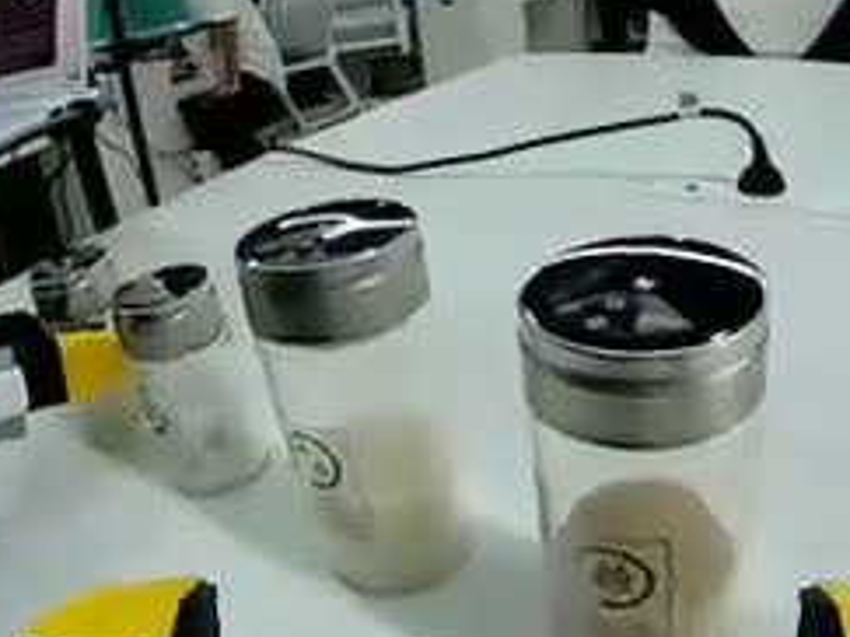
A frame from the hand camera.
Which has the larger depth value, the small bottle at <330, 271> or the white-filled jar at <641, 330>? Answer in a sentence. Measured from the camera, the farther of the small bottle at <330, 271> and the white-filled jar at <641, 330> is the small bottle.
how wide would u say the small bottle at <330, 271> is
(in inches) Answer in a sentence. To fit around the small bottle at <330, 271>, the fingers should spread 1.8 inches.
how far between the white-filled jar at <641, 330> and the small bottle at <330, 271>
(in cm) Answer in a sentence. The straight-line distance between the white-filled jar at <641, 330> and the small bottle at <330, 271> is 8.5 centimeters.
